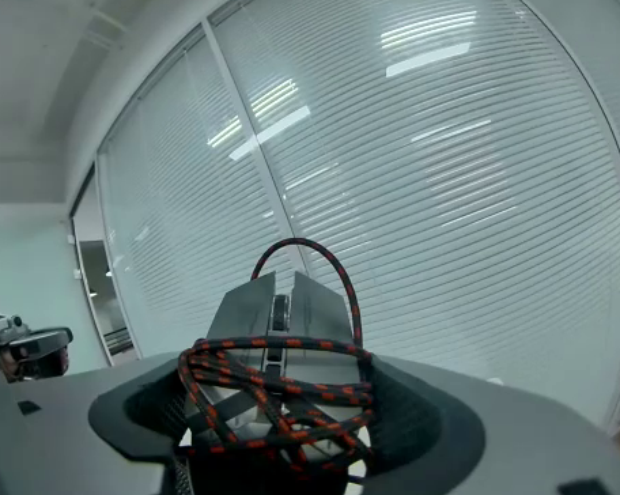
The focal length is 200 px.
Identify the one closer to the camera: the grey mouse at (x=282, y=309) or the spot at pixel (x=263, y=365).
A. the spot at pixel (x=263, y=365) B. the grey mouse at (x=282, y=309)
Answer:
A
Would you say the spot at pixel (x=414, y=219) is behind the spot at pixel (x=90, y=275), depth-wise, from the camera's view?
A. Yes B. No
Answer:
B
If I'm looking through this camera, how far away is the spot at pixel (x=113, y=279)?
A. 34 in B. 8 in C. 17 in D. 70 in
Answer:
A
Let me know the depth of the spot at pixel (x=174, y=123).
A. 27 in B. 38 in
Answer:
A
